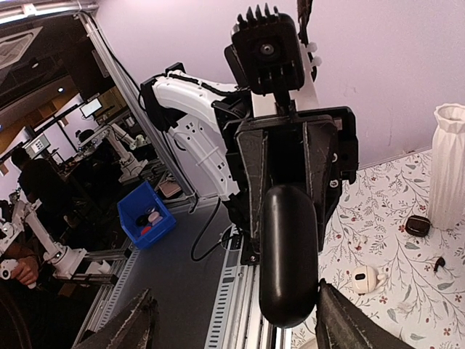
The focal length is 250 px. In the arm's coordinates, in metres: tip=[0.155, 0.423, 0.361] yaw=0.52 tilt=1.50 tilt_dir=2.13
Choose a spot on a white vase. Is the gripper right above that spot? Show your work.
White vase: at (447, 167)
Going straight down, the gripper lands: below the picture
Error right in the picture: about 0.297 m
Error up in the picture: about 0.208 m
Picture right, in the arm's axes = (cos(yaw), sin(yaw)) = (cos(0.52), sin(0.52)) = (0.868, 0.497)
Picture up, in the arm's axes = (-sin(yaw), cos(yaw)) = (-0.497, 0.868)
Move = error right * picture right + error up * picture up = 0.297 * (0.868, 0.497) + 0.208 * (-0.497, 0.868) = (0.154, 0.328) m
Target = tip + move = (0.155, 0.423) + (0.154, 0.328) = (0.309, 0.751) m
Distance to move = sqrt(0.154^2 + 0.328^2) = 0.362 m
Lined up (within 0.02 m)? 0.362 >= 0.02, so no
